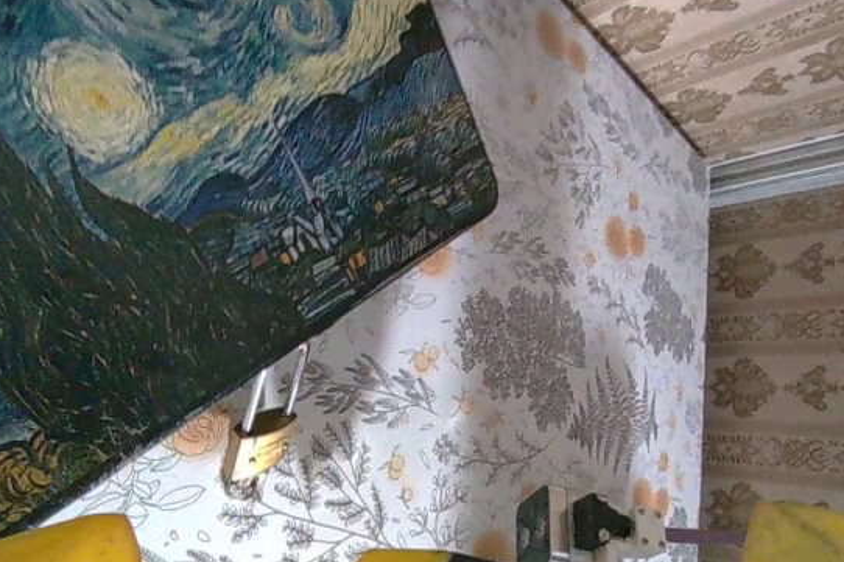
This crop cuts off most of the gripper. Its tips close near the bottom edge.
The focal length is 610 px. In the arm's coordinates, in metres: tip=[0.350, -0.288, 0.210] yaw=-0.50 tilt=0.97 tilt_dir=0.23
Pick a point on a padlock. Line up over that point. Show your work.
Padlock: at (262, 436)
Going straight down, the gripper lands at: (150, 480)
Offset right in the image ≈ 0.066 m
Offset up in the image ≈ 0.006 m
Image right, in the arm's axes = (cos(yaw), sin(yaw)) = (cos(-0.50), sin(-0.50)) = (0.878, -0.479)
Image up, in the arm's axes = (-sin(yaw), cos(yaw)) = (0.479, 0.878)
Move = offset right × image right + offset up × image up = 0.066 × (0.878, -0.479) + 0.006 × (0.479, 0.878) = (0.061, -0.026) m
Goal = tip + move = (0.350, -0.288) + (0.061, -0.026) = (0.411, -0.314) m
Length of the move = √(0.061² + (-0.026)²) = 0.066 m
Lined up to begin with (within 0.02 m)? 0.066 ≥ 0.02, so no
